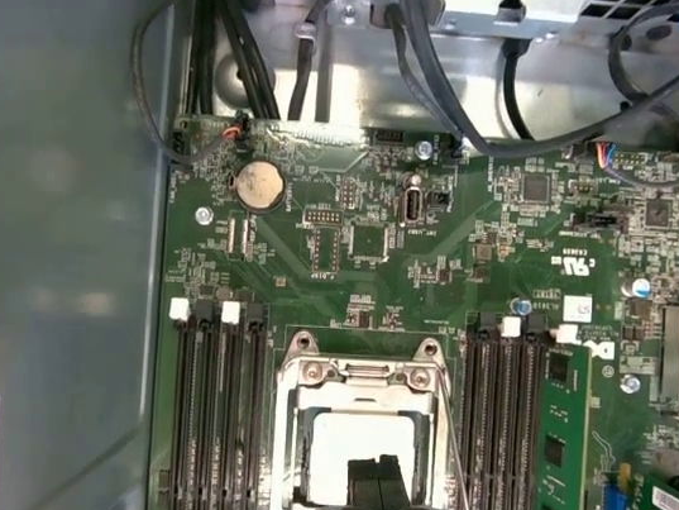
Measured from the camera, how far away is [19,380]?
0.121 metres

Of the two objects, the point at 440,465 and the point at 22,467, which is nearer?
the point at 22,467

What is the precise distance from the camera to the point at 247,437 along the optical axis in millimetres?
211

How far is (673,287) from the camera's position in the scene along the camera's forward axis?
0.739 ft

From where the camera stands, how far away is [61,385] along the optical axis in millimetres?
141

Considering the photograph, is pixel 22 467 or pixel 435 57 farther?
pixel 435 57

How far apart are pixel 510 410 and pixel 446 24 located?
156 millimetres

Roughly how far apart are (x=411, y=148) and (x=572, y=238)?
0.083 metres

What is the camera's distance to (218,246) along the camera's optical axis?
8.62 inches

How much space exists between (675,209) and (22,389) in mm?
262

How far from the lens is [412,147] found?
0.225m

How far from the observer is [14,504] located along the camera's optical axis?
12.0 cm

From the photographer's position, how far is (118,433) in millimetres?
182

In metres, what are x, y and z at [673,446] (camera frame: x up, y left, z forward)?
(-0.087, -0.152, 0.220)

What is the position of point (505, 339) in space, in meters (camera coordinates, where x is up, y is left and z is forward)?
(-0.036, -0.070, 0.208)

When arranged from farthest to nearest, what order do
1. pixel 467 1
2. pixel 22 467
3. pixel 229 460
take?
pixel 229 460 > pixel 467 1 > pixel 22 467

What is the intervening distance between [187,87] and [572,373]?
208 millimetres

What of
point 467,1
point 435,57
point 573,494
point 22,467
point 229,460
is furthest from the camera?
point 229,460

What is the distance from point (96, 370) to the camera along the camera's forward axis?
0.164 meters

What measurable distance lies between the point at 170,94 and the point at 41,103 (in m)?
0.097

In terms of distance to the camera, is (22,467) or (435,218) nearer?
(22,467)

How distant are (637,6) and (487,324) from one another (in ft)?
0.529

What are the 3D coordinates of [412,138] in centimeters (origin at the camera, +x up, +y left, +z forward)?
(5.2, -3.3, 22.6)
